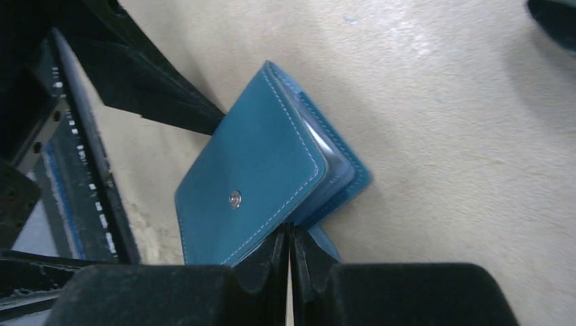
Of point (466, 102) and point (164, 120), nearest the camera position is point (466, 102).
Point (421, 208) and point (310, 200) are 0.05 m apart.
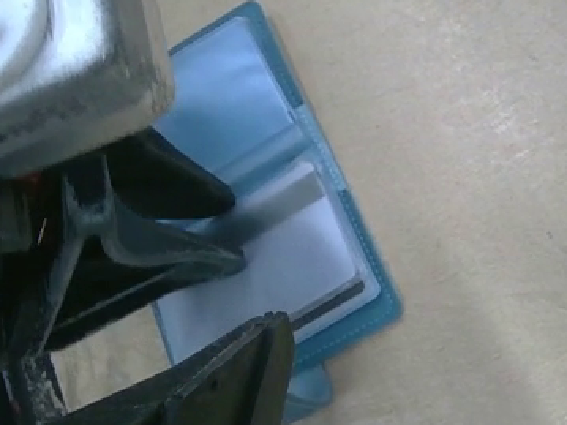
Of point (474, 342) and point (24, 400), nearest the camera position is point (474, 342).
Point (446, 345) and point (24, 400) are 0.21 m apart.
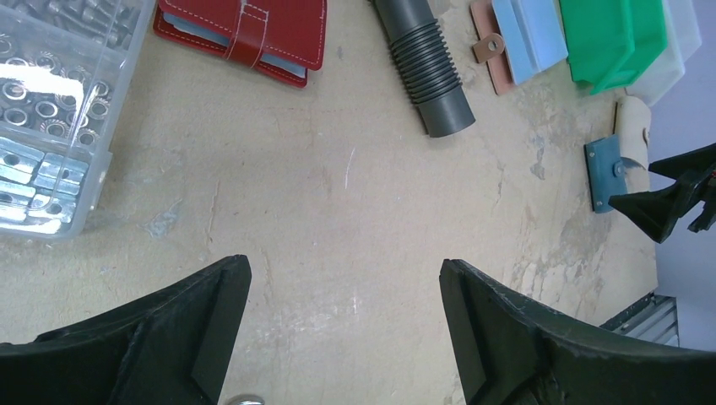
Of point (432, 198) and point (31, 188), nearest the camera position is point (31, 188).
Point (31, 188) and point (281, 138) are 0.15 m apart.
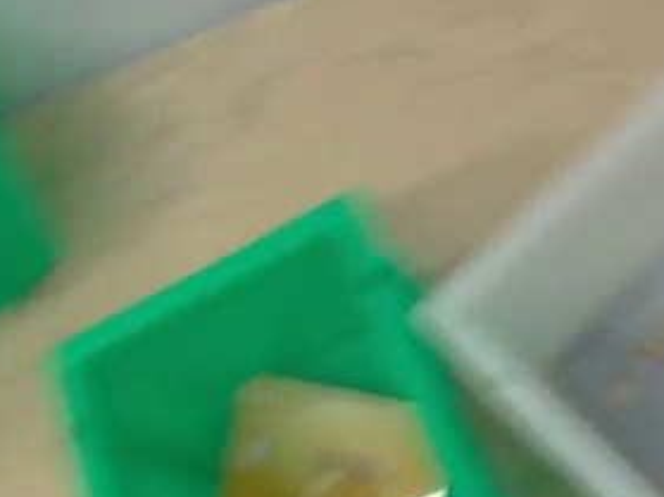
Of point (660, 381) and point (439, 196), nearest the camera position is point (660, 381).
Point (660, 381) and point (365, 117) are 0.18 m apart.
